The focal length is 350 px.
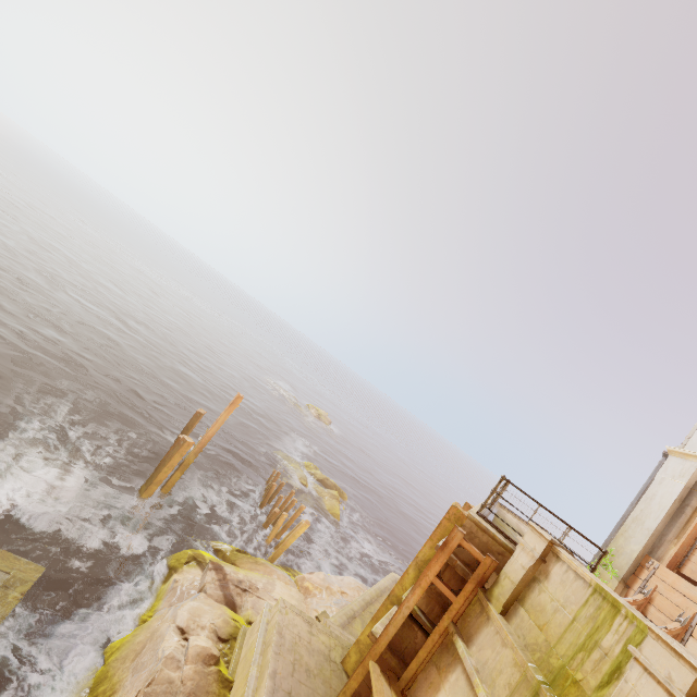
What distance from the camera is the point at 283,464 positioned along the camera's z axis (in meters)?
26.5

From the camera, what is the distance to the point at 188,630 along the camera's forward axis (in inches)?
346

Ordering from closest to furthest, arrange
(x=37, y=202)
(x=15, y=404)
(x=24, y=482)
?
1. (x=24, y=482)
2. (x=15, y=404)
3. (x=37, y=202)

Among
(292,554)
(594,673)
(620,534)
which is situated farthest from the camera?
(292,554)

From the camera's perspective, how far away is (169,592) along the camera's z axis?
33.6 ft

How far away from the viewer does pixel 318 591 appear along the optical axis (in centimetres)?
1284

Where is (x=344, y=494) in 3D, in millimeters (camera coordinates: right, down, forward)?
(-307, 11815, 28109)

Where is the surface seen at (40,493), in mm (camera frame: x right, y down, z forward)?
(-9932, 4693, 11250)

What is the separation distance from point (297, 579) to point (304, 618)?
506 cm

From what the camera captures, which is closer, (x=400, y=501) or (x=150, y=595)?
(x=150, y=595)

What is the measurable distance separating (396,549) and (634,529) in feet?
72.8

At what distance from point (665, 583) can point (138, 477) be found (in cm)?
1907

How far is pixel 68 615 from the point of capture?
9.34 metres

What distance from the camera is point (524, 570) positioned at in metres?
5.99

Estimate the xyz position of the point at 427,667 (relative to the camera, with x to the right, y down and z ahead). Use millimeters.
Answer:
(1454, 5866, 6418)

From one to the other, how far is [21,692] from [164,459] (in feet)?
23.3

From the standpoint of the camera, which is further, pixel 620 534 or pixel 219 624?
pixel 620 534

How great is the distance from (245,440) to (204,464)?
743 centimetres

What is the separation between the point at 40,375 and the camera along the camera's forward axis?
18.0m

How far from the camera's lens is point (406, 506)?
42.8m

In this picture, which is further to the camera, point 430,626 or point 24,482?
point 24,482

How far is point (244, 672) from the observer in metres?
7.81

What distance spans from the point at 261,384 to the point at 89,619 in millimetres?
41424
